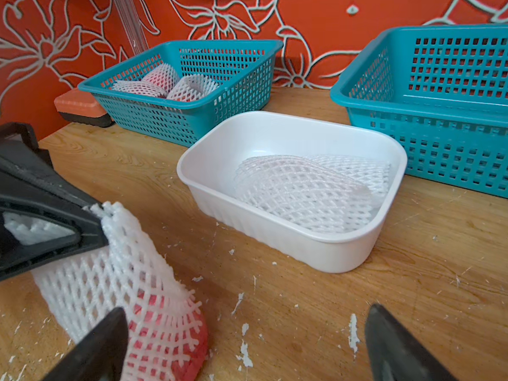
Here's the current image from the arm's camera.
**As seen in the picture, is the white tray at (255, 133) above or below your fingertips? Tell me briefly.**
In the picture, the white tray at (255, 133) is above the fingertips.

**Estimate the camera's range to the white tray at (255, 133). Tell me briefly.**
Looks like 44.9 cm.

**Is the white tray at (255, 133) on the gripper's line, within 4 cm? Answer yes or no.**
no

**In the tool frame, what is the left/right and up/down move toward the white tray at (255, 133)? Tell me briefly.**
You'd move 0.8 cm right and 8.0 cm down.

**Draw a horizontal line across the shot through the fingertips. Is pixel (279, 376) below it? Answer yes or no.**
Yes.

